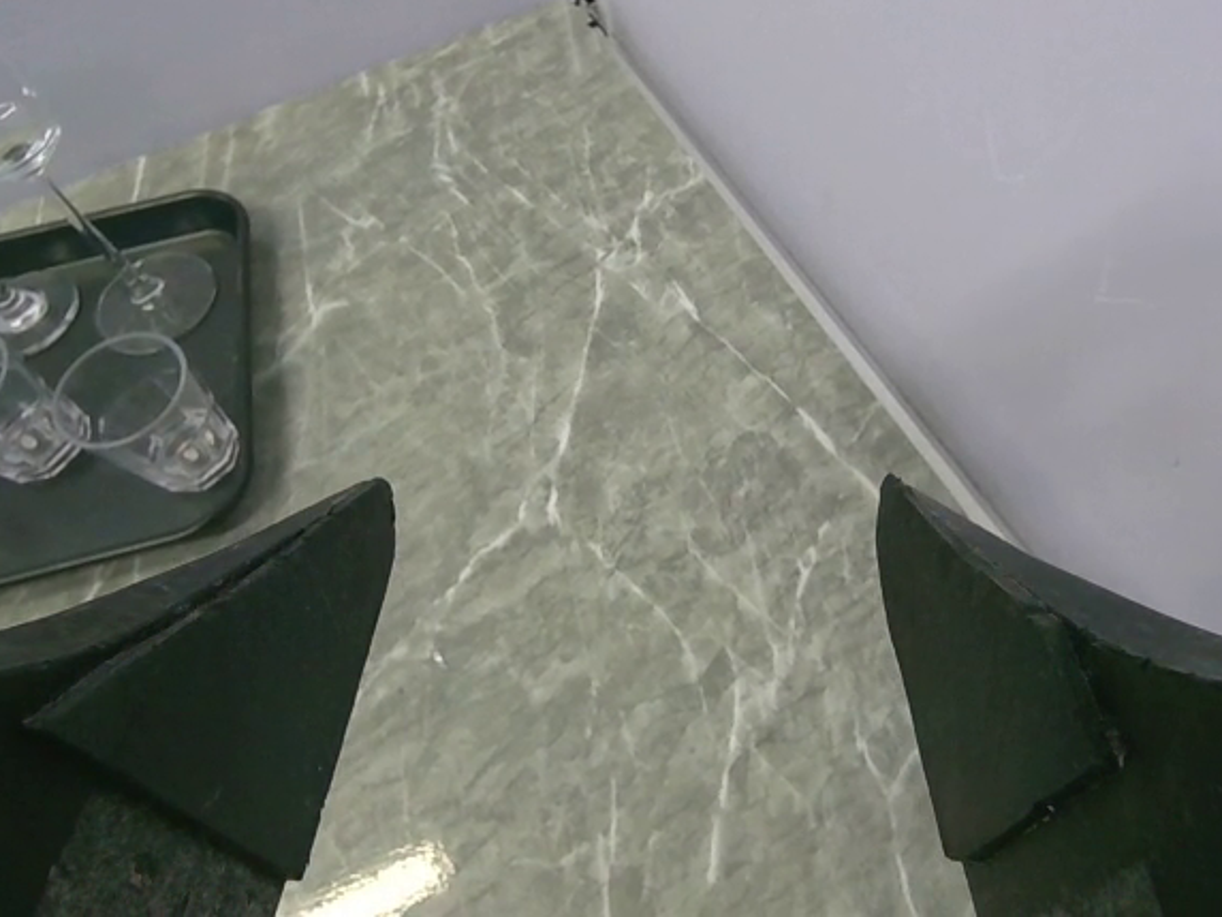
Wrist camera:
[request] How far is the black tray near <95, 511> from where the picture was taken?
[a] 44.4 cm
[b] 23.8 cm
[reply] [a]
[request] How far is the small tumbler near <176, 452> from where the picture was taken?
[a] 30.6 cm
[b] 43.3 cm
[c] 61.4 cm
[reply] [b]
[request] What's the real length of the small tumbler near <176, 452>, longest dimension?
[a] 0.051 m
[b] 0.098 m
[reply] [b]
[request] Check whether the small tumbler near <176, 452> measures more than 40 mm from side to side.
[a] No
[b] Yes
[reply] [b]
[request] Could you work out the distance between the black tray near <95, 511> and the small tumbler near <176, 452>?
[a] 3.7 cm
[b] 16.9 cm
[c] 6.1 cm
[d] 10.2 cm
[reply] [c]
